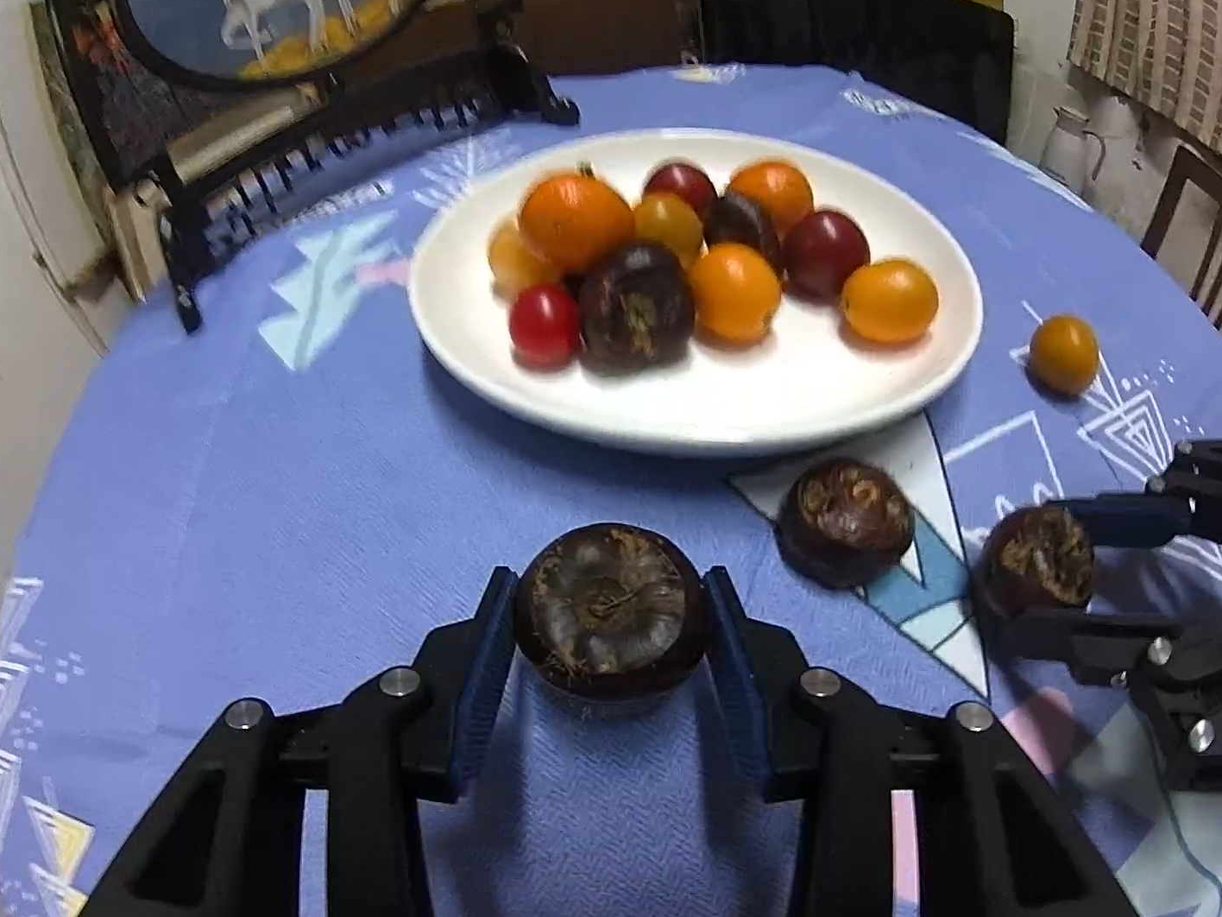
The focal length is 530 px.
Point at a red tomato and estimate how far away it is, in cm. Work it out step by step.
Location: (545, 321)
Endpoints: (544, 285), (544, 369)
Apparent span = 369 - 285 = 84 px
Real span ≈ 3.1 cm
Distance from the camera = focal length × real span / apparent span = 530 × 3.1 / 84 = 19.6 cm
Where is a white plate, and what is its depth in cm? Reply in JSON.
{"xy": [804, 388], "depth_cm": 18.6}
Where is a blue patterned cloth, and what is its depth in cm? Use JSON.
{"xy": [272, 496], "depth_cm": 18.6}
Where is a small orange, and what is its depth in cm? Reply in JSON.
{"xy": [737, 290], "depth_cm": 18.3}
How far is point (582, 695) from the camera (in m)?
0.099
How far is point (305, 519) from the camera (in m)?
0.178
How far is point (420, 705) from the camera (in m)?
0.074
